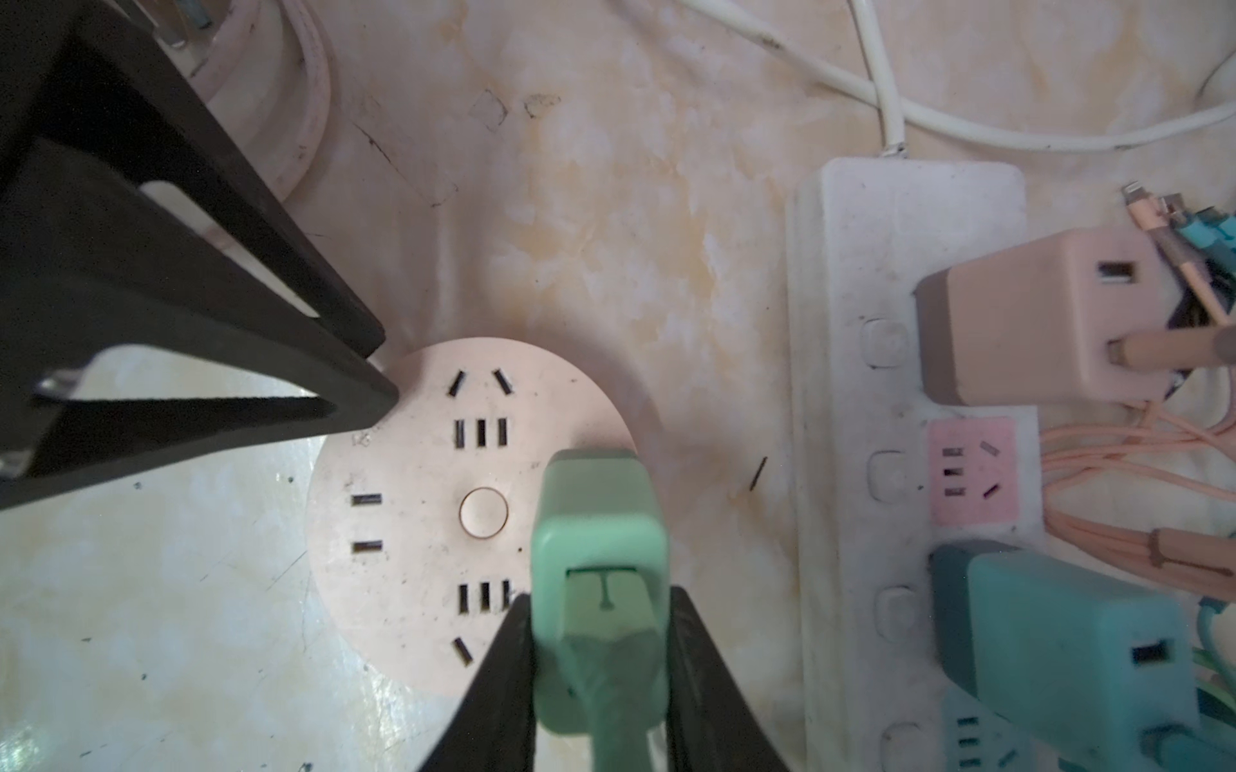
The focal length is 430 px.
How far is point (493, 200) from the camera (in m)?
0.162
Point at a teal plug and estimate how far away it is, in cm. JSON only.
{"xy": [1070, 635], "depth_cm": 10.7}
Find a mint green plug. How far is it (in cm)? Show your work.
Pixel: (602, 534)
Edge pixels: (531, 609), (669, 609)
Apparent size = 669 - 531 = 138 px
Real size: about 2.6 cm
Distance from the camera = focal length * real size / apparent size = 430 * 2.6 / 138 = 8.1 cm
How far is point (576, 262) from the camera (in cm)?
16.5
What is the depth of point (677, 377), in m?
0.168
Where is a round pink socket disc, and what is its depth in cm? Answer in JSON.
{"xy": [401, 534], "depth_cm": 12.7}
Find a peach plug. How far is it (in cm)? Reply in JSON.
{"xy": [1030, 320], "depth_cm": 11.2}
